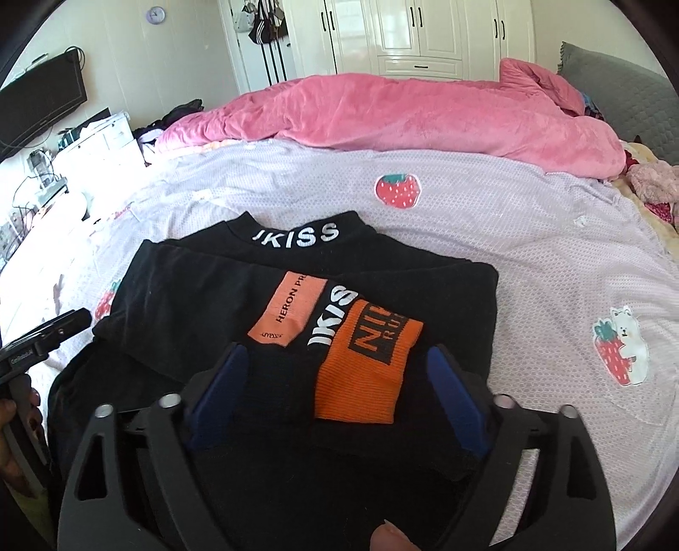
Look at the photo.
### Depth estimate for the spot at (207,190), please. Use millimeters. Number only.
396

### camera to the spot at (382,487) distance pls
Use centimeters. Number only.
10.8

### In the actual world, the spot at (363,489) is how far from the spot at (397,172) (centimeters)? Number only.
35.9

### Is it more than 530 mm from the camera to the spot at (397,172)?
No.

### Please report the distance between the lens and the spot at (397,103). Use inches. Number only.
13.9

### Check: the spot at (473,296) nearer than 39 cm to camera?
Yes.

